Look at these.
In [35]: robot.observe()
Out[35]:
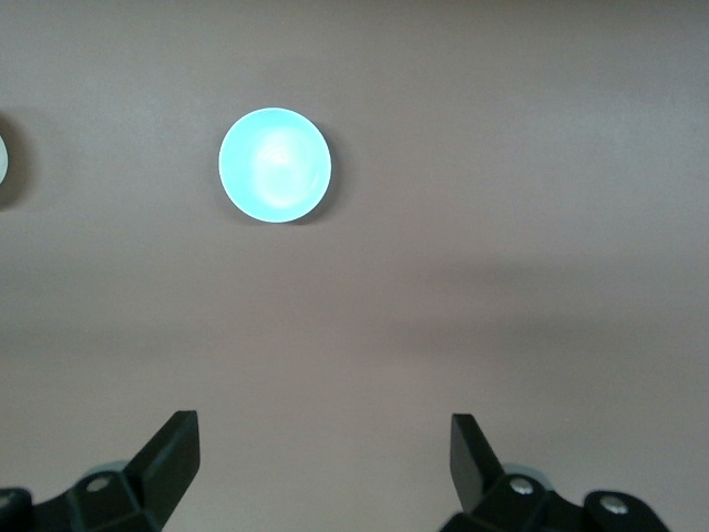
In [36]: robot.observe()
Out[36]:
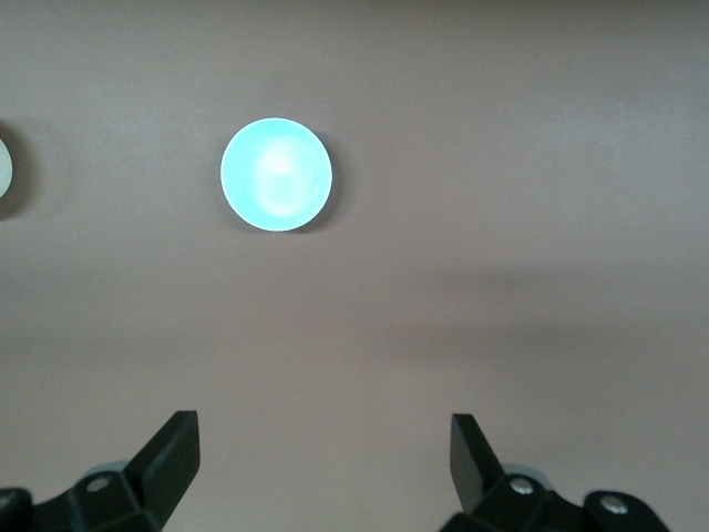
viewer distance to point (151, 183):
19.8 inches
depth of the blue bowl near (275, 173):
19.6 inches
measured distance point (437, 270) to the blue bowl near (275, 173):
8.8 inches
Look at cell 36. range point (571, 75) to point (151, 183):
19.8 inches
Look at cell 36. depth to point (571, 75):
19.1 inches
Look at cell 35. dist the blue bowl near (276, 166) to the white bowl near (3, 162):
12.3 inches
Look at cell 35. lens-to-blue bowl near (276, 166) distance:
19.4 inches
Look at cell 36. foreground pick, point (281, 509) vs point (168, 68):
point (168, 68)
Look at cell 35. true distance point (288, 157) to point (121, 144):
7.7 inches
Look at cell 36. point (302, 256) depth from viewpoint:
20.4 inches
